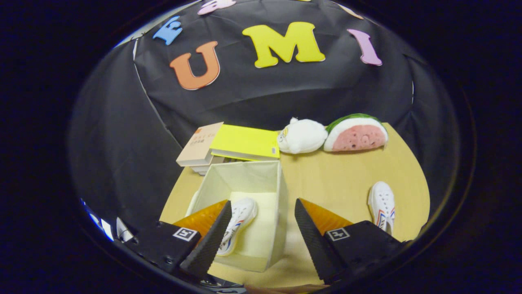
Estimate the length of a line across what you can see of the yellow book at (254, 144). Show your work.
Actual size: about 25.5 cm
Endpoints: (214, 139), (278, 148)
Size in the image = sqrt((278 - 214)^2 + (148 - 139)^2) = 65 px
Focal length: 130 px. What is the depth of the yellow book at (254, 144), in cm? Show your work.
Distance from the camera = focal length * actual size / size in the image = 130 * 25.5 / 65 = 51.0 cm
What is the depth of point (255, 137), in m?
0.53
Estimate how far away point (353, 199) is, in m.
0.30
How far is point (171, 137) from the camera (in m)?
0.78
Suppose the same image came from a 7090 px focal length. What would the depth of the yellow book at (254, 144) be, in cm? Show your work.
Distance from the camera = focal length * actual size / size in the image = 7090 * 25.5 / 65 = 2781.5 cm
